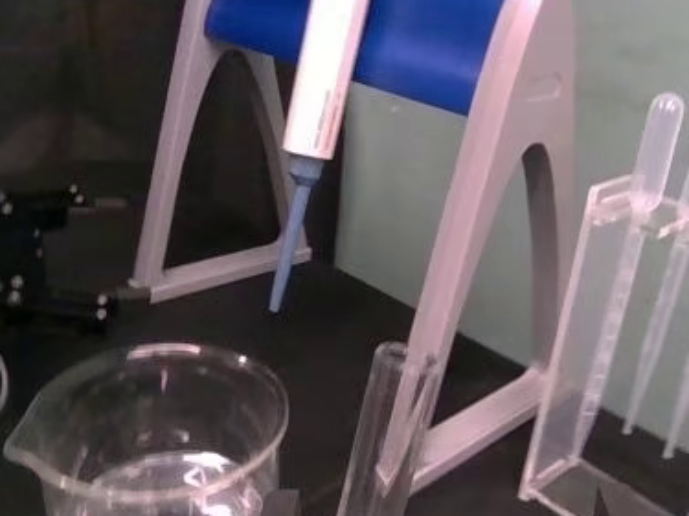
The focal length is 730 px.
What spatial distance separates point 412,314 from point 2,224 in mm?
319

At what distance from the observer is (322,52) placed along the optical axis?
397 mm

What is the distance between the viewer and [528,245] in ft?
2.84

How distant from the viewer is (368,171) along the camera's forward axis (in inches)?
40.56

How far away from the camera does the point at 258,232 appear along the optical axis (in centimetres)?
72.7

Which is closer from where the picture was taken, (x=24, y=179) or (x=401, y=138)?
(x=24, y=179)

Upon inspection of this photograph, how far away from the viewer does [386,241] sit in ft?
3.44

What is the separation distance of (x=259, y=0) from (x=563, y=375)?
306 millimetres

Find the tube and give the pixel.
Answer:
(373, 483)

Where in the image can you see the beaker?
[153,513]

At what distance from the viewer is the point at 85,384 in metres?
0.29

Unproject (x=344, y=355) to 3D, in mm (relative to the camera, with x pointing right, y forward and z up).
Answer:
(1, 542, -73)

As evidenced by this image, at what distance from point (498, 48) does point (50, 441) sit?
253 millimetres

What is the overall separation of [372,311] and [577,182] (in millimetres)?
328

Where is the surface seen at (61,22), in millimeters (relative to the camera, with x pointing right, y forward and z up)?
(-302, 803, 252)

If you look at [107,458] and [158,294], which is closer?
[107,458]

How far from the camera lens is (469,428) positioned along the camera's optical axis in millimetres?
442

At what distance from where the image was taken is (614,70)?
28.56 inches

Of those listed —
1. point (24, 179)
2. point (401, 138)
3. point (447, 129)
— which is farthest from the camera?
point (401, 138)
